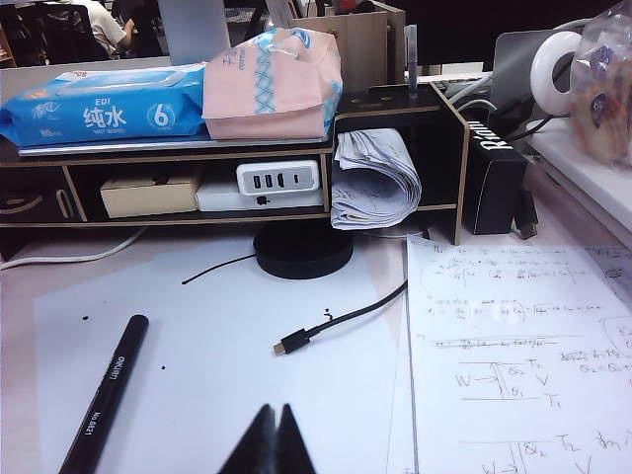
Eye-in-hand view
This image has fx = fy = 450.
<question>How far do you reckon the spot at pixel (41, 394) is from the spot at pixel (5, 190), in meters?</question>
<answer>0.227 meters.</answer>
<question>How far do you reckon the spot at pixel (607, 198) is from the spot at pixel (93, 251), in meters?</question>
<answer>0.503 meters.</answer>
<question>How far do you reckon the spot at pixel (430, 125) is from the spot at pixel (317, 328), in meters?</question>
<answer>0.256 meters.</answer>
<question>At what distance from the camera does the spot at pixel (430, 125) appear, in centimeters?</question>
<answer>47.0 centimeters.</answer>
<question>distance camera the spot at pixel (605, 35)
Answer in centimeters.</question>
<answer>43.4 centimeters.</answer>
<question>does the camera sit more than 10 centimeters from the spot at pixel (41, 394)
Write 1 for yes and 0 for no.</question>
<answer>1</answer>
